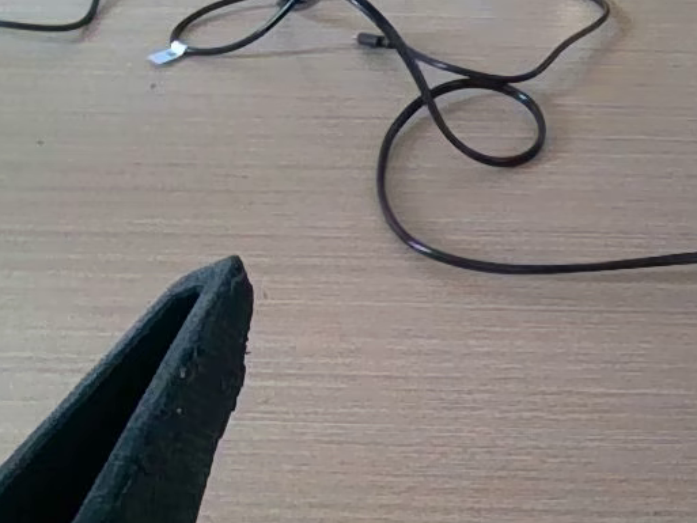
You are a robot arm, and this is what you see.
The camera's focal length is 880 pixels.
pixel (233, 516) vs pixel (99, 144) nearer camera:
Pixel (233, 516).
closest between pixel (40, 243) and pixel (425, 323):
Pixel (425, 323).
pixel (382, 227) depth estimate:
35.2 cm.
distance camera to pixel (106, 249):
36.2 cm.
real distance pixel (233, 516) to pixel (425, 323):
9.2 cm.
